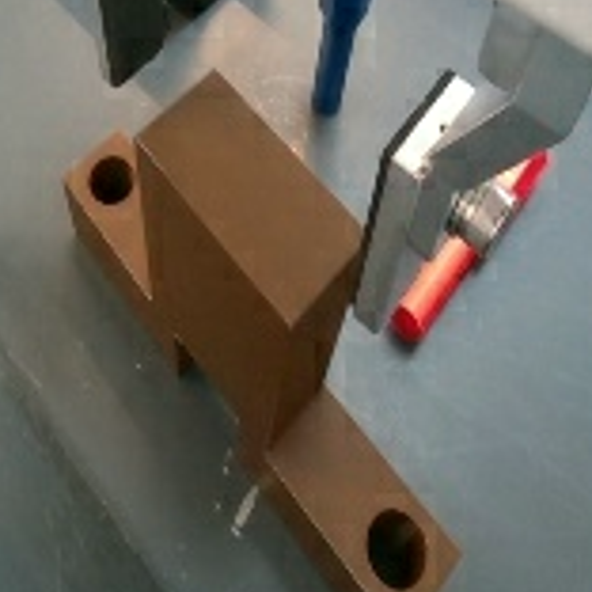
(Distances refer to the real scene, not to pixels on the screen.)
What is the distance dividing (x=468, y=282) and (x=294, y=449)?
11.3 cm

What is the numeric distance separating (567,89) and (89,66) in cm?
26.5

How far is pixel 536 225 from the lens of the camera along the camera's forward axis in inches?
11.50

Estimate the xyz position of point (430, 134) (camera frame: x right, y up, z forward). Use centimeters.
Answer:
(2.5, 2.3, 11.4)

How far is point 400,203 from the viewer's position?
12.0 centimetres

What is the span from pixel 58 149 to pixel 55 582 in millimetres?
163

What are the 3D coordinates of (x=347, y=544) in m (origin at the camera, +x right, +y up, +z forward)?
(0.016, -0.060, 0.196)

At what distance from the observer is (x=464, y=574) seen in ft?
0.747

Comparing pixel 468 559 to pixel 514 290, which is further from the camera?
pixel 514 290

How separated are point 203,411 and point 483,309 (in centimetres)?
12.7

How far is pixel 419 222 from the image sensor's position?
0.397 ft

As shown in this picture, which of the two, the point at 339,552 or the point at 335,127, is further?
the point at 335,127

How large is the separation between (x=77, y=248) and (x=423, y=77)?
18.9 cm

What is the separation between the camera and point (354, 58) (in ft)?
1.051

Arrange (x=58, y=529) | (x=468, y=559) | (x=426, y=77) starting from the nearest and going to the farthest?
(x=58, y=529) → (x=468, y=559) → (x=426, y=77)

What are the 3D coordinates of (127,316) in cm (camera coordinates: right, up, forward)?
(-7.3, -0.7, 24.9)

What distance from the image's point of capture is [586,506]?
243mm

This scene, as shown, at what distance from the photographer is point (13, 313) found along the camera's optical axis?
242mm

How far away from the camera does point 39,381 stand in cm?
23.3

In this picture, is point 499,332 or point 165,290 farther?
point 499,332

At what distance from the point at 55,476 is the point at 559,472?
7.60 inches

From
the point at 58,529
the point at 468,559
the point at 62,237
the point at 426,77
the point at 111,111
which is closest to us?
the point at 58,529

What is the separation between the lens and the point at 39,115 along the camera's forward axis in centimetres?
28.3
